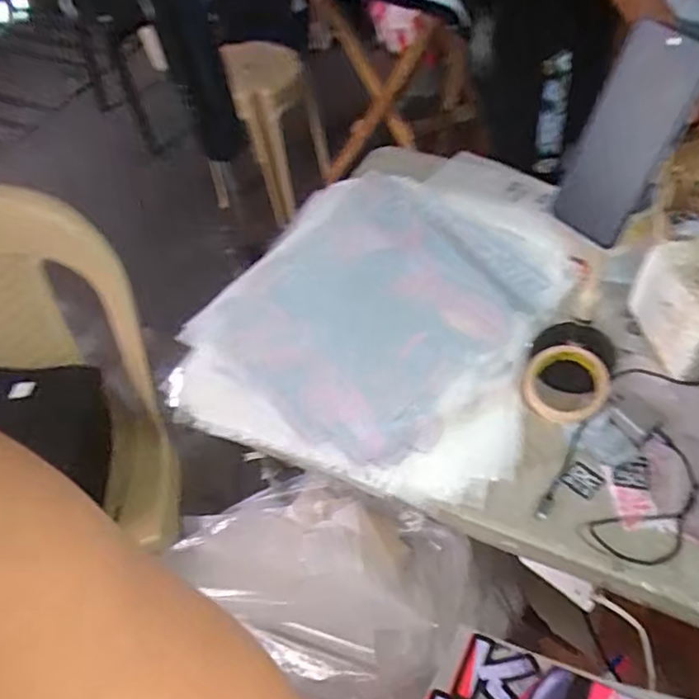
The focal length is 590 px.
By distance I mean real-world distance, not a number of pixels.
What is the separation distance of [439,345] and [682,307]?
30.2cm

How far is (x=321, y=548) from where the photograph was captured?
3.182 feet

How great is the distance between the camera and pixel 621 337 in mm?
799

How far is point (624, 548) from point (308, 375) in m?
0.430

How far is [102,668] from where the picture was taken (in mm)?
192

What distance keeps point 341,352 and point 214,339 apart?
19.7cm

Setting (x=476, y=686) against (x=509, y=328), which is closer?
(x=476, y=686)

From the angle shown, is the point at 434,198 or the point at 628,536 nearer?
the point at 628,536

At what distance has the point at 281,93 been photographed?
2223 millimetres

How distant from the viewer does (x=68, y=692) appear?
181mm

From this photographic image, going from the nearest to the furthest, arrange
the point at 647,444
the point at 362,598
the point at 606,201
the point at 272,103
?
the point at 606,201
the point at 647,444
the point at 362,598
the point at 272,103

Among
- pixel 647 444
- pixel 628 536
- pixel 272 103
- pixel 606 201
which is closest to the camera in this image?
pixel 606 201

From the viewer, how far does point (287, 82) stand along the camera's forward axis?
2199 millimetres

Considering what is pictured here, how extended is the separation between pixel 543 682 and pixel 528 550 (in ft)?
0.756

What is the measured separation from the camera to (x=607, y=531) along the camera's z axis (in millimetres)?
611

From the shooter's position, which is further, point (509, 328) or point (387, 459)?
point (509, 328)

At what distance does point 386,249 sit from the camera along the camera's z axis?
35.62 inches

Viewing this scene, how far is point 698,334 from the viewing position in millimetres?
661

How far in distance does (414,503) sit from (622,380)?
0.316m

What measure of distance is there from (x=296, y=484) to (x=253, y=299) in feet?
1.135

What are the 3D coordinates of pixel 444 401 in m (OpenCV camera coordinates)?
(0.121, 0.067, 0.733)

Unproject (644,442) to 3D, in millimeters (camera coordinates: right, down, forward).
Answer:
(357, 113, 671)

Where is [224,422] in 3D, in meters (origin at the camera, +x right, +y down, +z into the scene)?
(-0.149, 0.094, 0.747)
